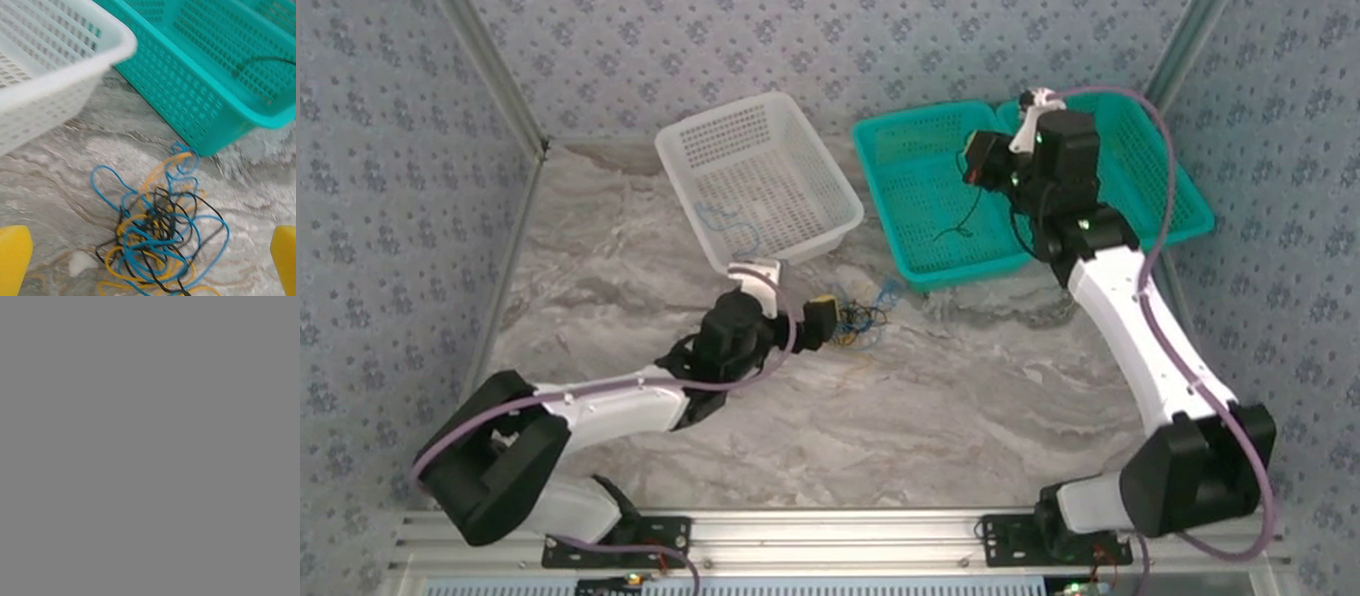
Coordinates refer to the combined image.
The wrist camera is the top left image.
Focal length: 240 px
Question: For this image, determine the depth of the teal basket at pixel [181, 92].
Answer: 266mm

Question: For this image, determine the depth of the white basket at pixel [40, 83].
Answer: 148mm

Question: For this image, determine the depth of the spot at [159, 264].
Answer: 205mm

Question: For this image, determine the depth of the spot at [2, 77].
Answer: 276mm

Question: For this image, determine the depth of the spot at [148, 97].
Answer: 323mm

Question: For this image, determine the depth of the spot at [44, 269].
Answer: 179mm

